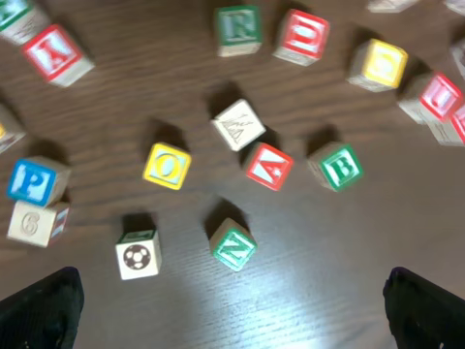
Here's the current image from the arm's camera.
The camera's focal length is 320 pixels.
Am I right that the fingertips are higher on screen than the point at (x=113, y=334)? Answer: Yes
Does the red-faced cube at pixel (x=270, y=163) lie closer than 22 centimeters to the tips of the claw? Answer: Yes
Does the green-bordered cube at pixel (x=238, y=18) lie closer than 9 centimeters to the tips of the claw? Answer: No
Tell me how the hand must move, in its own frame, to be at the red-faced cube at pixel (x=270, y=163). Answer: Right: 3.2 centimeters, down: 3.1 centimeters, forward: 16.0 centimeters
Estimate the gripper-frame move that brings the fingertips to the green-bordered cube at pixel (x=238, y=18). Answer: Right: 0.6 centimeters, up: 7.4 centimeters, forward: 19.2 centimeters
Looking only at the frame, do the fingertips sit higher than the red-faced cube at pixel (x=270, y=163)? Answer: No
